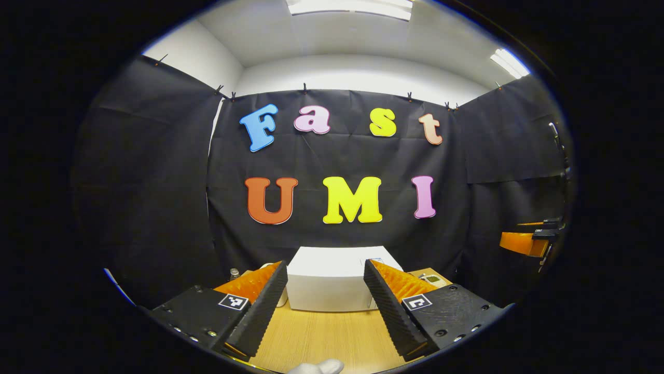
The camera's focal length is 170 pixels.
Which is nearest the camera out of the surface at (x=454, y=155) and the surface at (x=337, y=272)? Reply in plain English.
Looking at the surface at (x=454, y=155) and the surface at (x=337, y=272), the camera sits closer to the surface at (x=337, y=272).

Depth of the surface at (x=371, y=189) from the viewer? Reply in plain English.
The camera sees the surface at (x=371, y=189) at a depth of 988 millimeters.

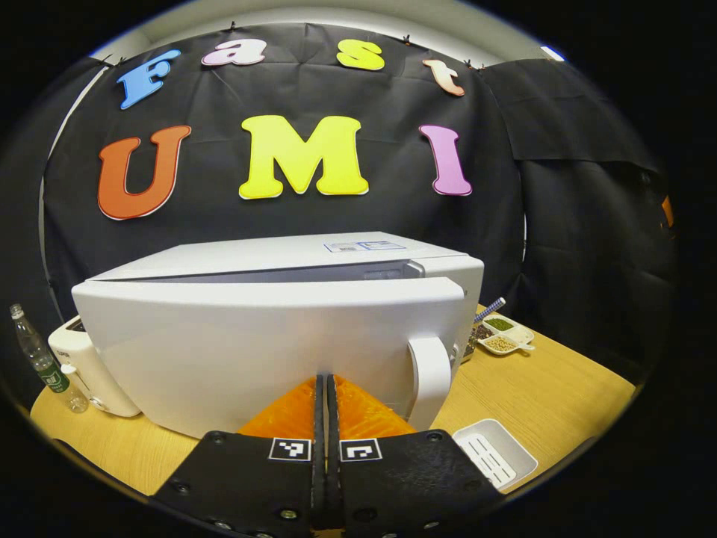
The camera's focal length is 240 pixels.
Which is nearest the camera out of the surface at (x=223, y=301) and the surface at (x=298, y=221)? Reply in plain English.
Looking at the surface at (x=223, y=301) and the surface at (x=298, y=221), the camera sits closer to the surface at (x=223, y=301).

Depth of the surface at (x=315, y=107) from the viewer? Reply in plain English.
The camera sees the surface at (x=315, y=107) at a depth of 573 millimeters.

